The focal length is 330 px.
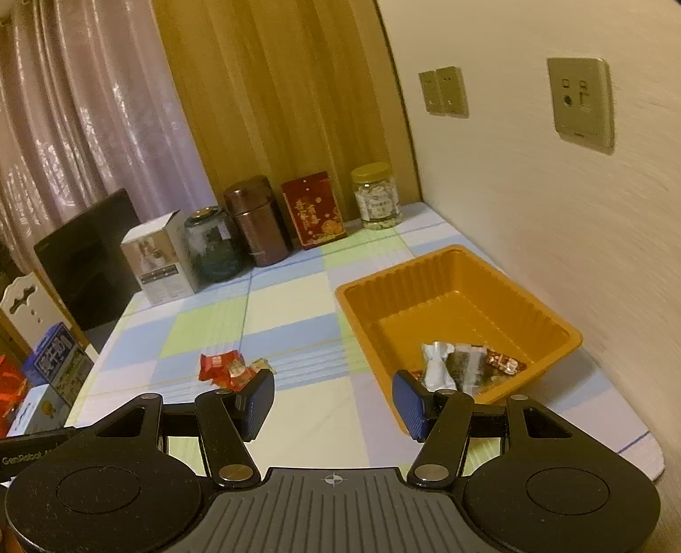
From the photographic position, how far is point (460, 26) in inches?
14.60

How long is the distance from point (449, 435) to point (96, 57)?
79.68 inches

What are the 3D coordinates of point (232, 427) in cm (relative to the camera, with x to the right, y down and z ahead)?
(-2.6, 3.6, 7.2)

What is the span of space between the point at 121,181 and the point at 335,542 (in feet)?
6.272

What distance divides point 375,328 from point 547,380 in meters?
0.253

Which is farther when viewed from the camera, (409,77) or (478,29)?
(409,77)

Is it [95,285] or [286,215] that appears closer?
[286,215]

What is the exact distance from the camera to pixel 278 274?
716 millimetres

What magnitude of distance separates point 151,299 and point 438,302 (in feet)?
2.160

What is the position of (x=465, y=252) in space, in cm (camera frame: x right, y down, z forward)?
(18.6, -3.7, 47.7)

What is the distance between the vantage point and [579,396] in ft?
0.939

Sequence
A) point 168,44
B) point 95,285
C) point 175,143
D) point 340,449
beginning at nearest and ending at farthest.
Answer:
point 340,449, point 168,44, point 95,285, point 175,143

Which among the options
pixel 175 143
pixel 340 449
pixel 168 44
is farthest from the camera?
pixel 175 143

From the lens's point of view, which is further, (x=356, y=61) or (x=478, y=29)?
(x=356, y=61)

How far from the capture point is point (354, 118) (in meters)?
0.736

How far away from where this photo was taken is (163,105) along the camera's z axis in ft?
4.312

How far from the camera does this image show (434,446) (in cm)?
6.5

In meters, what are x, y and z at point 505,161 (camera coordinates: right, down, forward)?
(0.237, -0.169, 0.422)

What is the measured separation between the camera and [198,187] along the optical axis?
1549 mm

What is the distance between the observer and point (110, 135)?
4.354 feet

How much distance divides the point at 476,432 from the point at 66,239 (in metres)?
1.167

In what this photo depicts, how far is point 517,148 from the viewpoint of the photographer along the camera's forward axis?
1.249ft

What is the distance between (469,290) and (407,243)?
9.26 inches
